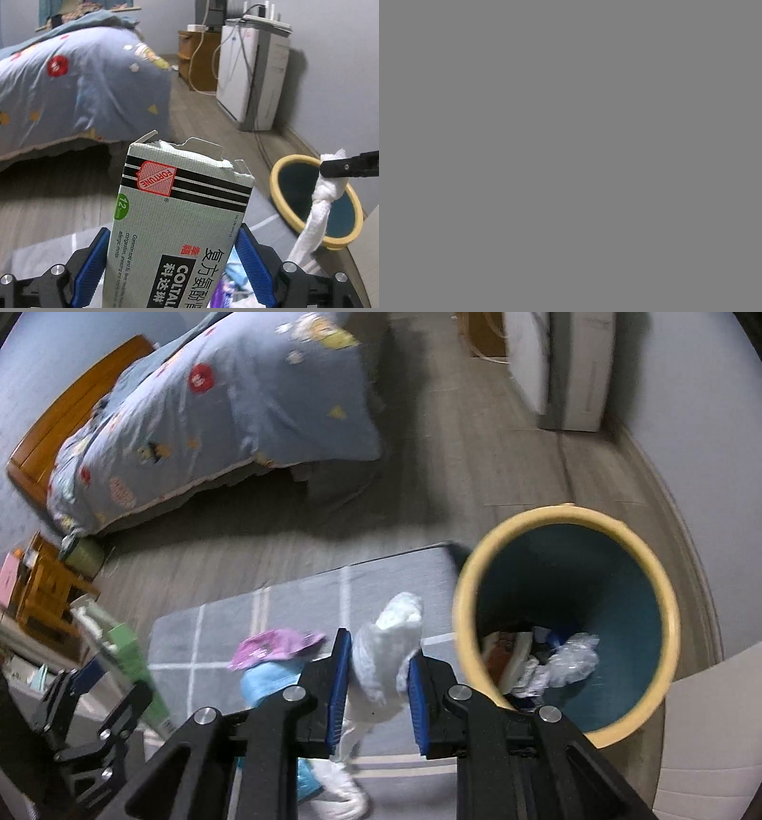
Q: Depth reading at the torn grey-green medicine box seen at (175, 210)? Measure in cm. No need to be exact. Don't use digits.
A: Nine centimetres
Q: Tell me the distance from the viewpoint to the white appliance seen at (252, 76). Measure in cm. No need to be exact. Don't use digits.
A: Ninety centimetres
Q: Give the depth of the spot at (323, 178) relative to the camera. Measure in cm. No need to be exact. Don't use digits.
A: Nineteen centimetres
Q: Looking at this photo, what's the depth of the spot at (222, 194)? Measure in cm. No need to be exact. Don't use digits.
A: Ten centimetres
